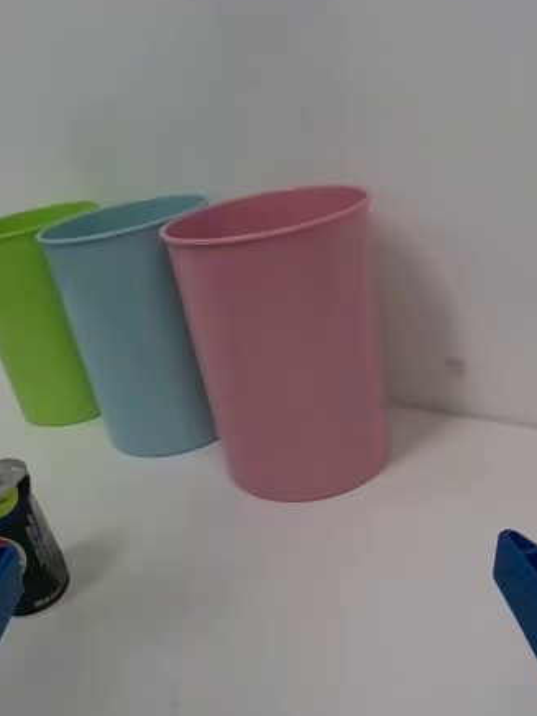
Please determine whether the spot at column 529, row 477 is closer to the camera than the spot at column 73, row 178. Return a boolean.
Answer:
True
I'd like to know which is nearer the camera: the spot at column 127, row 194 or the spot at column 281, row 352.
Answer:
spot at column 281, row 352
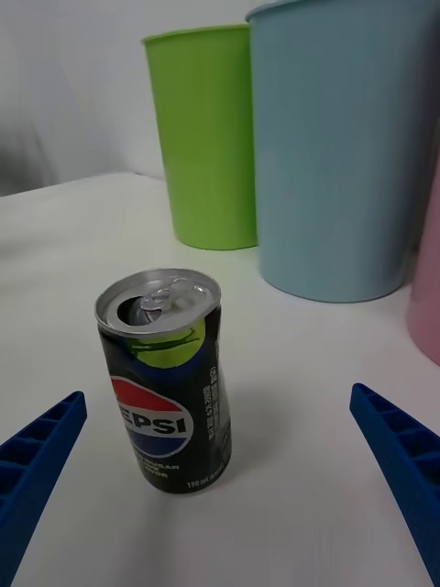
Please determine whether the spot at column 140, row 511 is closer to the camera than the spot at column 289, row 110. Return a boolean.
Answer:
True
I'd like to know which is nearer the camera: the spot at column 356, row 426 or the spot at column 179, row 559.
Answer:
spot at column 179, row 559
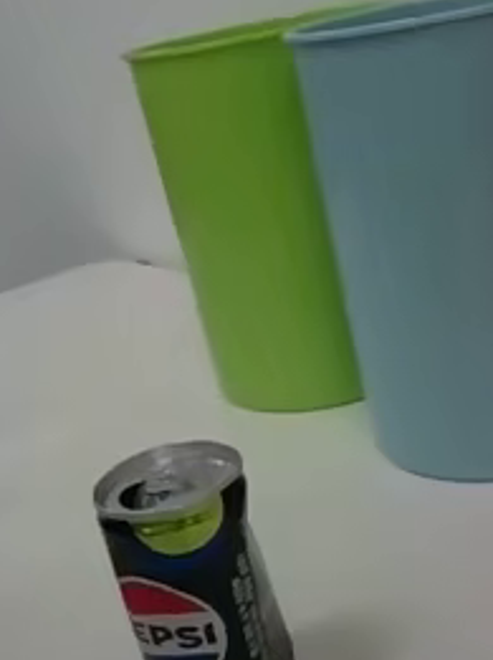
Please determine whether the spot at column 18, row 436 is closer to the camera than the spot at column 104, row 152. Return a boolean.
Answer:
True
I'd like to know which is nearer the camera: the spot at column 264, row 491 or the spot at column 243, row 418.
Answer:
spot at column 264, row 491
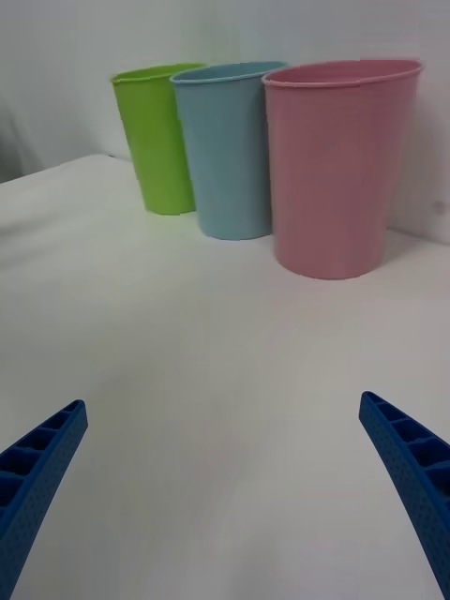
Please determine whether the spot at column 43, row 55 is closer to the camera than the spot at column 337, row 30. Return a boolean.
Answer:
False
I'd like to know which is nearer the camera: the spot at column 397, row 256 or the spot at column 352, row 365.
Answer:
spot at column 352, row 365
